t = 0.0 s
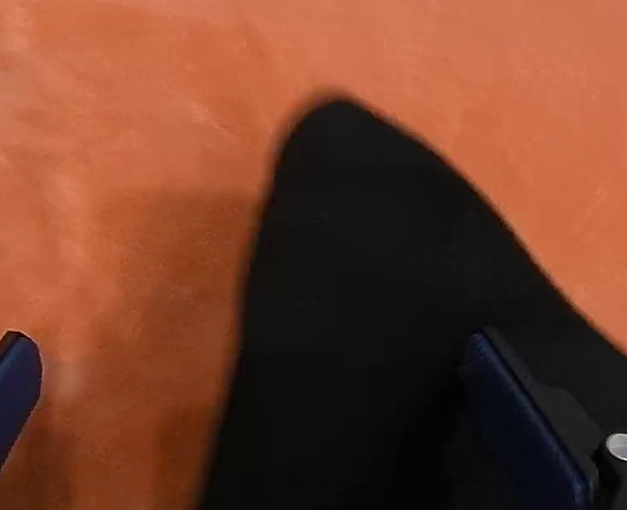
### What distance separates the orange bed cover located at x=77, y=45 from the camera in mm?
About 148 mm.

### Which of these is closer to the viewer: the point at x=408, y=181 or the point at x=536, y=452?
The closer one is the point at x=536, y=452.

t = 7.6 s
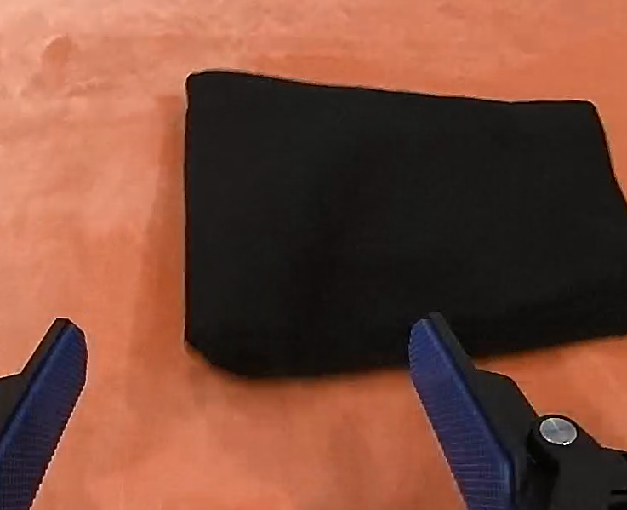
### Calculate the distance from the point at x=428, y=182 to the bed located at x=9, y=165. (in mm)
Best guess: 309 mm.

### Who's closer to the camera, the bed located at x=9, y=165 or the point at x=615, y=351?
Pretty sure it's the point at x=615, y=351.

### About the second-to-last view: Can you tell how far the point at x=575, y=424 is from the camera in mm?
84 mm from the camera.

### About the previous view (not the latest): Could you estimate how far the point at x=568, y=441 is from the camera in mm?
Depth: 80 mm.

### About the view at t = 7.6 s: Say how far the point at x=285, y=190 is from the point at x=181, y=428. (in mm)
Around 145 mm.

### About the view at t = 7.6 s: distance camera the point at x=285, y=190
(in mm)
Roughly 301 mm.

